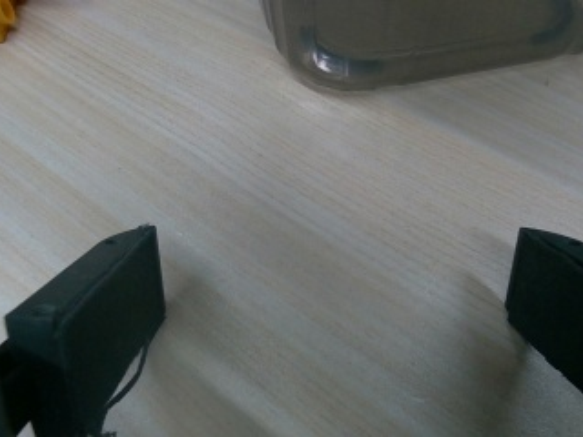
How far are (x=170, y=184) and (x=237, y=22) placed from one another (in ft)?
0.247

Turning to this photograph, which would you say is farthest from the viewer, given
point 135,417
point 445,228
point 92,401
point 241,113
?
point 241,113

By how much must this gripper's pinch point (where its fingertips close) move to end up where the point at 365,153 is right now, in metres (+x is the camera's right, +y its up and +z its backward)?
(0.012, 0.026, -0.010)

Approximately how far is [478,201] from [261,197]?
0.206 ft

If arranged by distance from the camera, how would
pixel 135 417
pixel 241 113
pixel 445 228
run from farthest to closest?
pixel 241 113 → pixel 445 228 → pixel 135 417

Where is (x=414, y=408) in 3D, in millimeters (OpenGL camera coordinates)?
(28, -43, -89)

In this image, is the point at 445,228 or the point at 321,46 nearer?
the point at 445,228

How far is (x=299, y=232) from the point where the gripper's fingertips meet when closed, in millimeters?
10

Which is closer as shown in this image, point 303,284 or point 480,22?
point 303,284

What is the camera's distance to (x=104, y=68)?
0.141 meters

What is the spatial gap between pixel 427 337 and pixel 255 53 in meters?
0.111

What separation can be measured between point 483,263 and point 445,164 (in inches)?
1.27

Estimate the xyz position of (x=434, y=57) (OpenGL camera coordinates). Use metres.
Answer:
(0.051, 0.058, -0.139)

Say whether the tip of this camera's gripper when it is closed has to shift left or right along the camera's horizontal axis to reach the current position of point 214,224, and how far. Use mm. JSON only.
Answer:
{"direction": "left", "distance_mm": 33}

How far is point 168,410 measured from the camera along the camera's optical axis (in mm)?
90

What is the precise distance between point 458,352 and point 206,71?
11.8 centimetres

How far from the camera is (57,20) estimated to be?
0.506ft

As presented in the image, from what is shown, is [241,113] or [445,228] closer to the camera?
[445,228]

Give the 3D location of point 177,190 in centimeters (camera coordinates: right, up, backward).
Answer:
(-3.3, 0.8, -11.7)

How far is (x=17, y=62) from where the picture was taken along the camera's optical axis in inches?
5.66

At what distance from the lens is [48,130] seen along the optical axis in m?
0.129

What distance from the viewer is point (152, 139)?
0.126 meters

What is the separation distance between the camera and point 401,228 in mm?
110

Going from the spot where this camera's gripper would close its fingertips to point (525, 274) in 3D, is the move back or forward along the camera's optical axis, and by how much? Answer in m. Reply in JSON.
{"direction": "back", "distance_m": 0.032}

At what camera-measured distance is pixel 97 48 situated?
147 mm

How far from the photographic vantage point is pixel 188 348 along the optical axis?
96mm

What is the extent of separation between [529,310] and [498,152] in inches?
2.34
